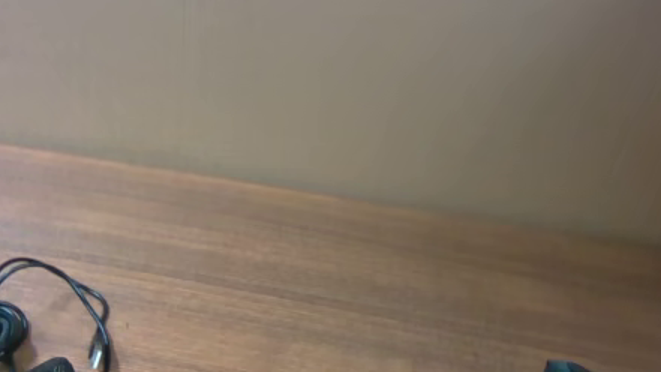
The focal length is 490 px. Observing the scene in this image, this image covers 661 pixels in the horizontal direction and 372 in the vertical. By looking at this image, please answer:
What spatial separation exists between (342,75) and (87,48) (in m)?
0.32

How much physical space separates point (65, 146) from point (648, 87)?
2.427 feet

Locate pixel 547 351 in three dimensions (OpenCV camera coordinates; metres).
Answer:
(0.182, 0.139, 0.405)

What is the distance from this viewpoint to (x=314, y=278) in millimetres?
455

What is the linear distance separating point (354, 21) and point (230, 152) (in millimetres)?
228

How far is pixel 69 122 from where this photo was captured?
0.64 m

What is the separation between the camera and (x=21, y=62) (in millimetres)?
610

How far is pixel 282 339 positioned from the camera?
0.37 metres

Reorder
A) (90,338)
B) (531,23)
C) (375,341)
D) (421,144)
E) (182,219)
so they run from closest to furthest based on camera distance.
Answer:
(90,338) → (375,341) → (182,219) → (531,23) → (421,144)

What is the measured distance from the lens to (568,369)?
0.09 m

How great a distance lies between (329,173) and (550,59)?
0.976ft

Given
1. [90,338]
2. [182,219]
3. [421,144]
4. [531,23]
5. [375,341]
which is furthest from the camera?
[421,144]

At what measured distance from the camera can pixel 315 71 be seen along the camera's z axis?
597 millimetres

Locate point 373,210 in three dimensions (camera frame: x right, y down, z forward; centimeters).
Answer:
(5.4, 3.1, 61.0)

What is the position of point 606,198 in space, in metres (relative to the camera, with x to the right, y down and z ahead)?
(0.358, 0.017, 0.638)

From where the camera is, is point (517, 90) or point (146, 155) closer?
point (517, 90)

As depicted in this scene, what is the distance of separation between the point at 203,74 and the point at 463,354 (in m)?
0.44

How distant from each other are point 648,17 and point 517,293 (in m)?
0.35

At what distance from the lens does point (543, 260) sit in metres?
0.56

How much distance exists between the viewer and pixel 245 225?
52.8cm

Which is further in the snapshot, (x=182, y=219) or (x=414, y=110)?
(x=414, y=110)

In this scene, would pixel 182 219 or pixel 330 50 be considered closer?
pixel 182 219

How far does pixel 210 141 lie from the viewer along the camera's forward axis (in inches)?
25.12
